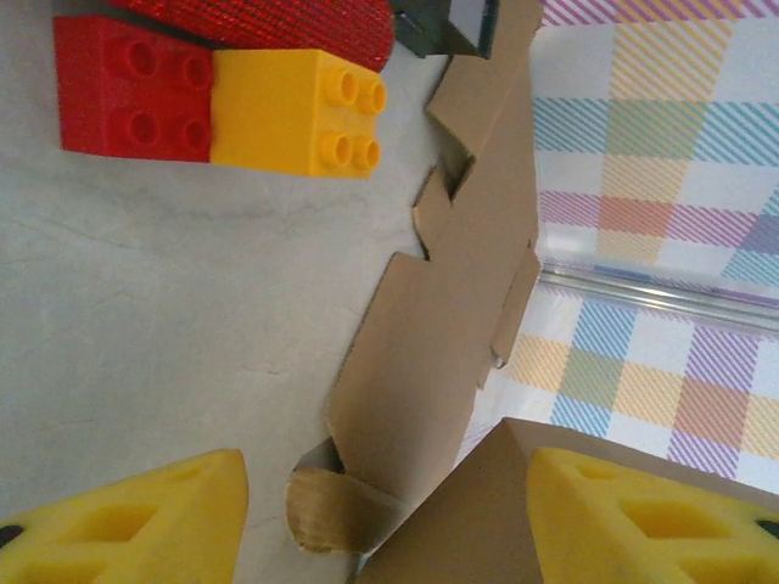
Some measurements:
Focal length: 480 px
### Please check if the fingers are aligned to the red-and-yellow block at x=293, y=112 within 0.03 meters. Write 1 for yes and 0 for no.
0

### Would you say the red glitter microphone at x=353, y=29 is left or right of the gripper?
Left.

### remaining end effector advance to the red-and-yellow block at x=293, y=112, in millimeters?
About 65 millimeters.

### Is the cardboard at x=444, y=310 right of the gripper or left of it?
Right.

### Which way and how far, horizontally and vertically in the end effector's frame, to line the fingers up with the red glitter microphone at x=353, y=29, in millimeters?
10 millimeters left; 82 millimeters up.

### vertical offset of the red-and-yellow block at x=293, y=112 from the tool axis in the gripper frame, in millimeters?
60 millimeters up.

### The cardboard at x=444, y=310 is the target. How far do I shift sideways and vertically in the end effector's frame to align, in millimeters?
54 millimeters right; 124 millimeters down.

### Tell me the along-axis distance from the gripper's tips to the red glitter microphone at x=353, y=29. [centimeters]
About 11.4 centimeters.

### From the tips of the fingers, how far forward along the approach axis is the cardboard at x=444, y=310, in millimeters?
About 300 millimeters.

